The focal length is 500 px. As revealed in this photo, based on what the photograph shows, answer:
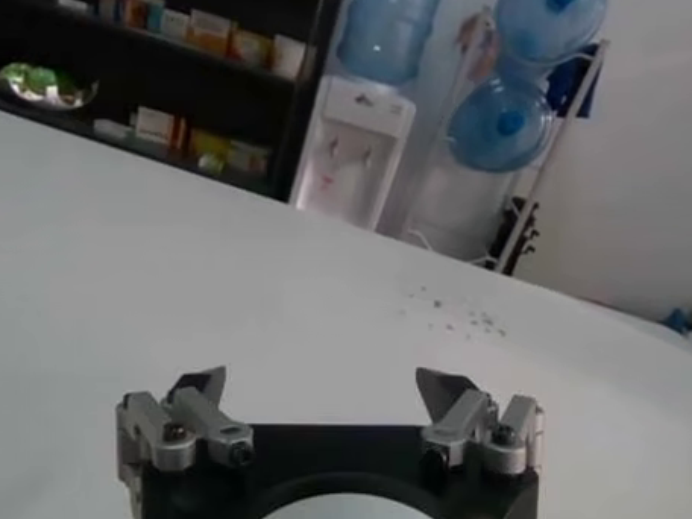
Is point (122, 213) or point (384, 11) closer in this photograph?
point (122, 213)

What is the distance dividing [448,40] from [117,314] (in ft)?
5.030

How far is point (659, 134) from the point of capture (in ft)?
5.988

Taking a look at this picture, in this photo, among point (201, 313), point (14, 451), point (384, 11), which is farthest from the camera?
point (384, 11)

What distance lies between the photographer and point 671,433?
18.00 inches

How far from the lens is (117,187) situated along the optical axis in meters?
0.563

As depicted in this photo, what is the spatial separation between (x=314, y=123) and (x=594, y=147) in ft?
3.411

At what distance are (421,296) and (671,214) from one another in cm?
178.4

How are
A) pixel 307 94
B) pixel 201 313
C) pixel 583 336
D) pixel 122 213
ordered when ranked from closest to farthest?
pixel 201 313
pixel 122 213
pixel 583 336
pixel 307 94

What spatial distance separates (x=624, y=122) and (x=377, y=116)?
0.934 metres

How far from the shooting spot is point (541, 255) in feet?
6.723

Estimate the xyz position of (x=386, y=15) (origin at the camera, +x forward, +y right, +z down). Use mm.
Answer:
(1466, 114, -712)

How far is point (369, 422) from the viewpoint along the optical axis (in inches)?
13.63

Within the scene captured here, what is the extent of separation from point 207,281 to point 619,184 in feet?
6.125

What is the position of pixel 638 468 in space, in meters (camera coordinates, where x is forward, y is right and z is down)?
(0.397, 0.220, 0.158)

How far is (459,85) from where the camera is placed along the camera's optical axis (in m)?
1.527

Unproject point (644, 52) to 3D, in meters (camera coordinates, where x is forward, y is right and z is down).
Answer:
(1.725, 0.974, -0.681)

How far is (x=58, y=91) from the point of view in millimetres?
1700

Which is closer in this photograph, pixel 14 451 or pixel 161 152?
pixel 14 451

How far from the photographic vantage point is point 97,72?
74.17 inches

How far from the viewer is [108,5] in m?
1.755

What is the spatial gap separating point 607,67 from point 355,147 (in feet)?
3.009
